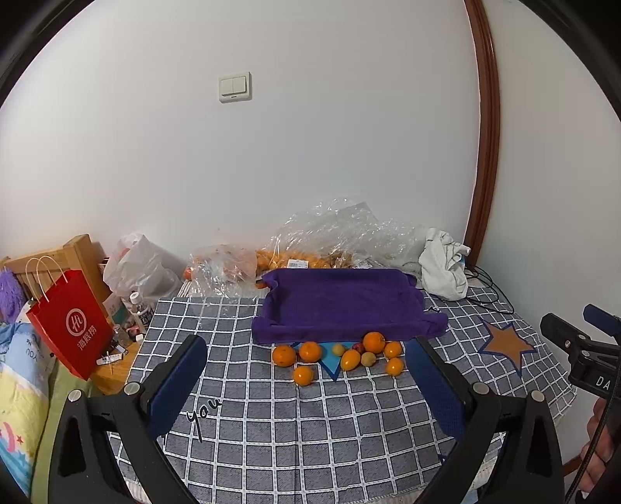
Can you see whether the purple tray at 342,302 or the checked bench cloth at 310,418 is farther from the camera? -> purple tray
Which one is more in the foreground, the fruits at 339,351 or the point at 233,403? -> point at 233,403
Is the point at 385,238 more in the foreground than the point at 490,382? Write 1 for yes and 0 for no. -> 0
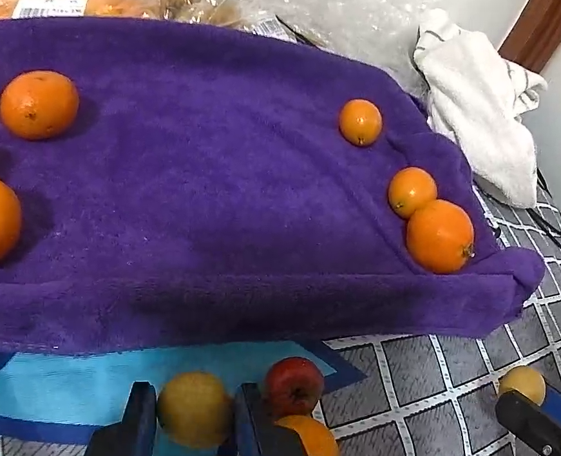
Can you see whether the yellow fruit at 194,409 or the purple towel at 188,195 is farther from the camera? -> purple towel
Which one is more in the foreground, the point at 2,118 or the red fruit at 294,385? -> red fruit at 294,385
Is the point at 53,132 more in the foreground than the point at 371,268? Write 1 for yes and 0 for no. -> 1
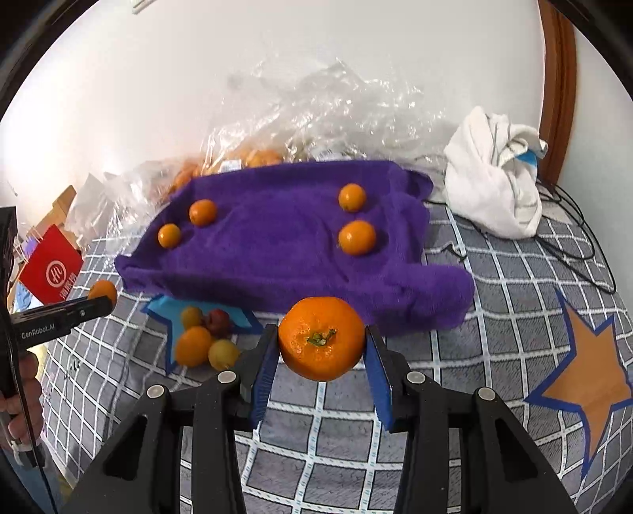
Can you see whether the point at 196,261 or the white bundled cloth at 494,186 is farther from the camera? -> point at 196,261
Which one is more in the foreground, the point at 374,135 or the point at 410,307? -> point at 410,307
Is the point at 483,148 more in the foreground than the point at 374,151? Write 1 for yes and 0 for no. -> 1
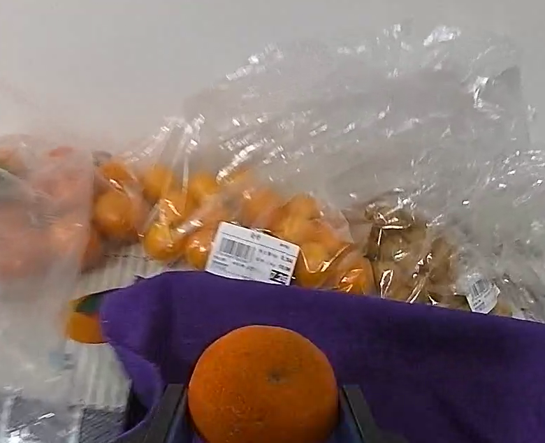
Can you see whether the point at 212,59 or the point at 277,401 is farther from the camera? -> point at 212,59
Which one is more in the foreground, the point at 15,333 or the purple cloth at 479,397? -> point at 15,333
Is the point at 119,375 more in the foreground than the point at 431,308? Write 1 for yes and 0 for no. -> 1
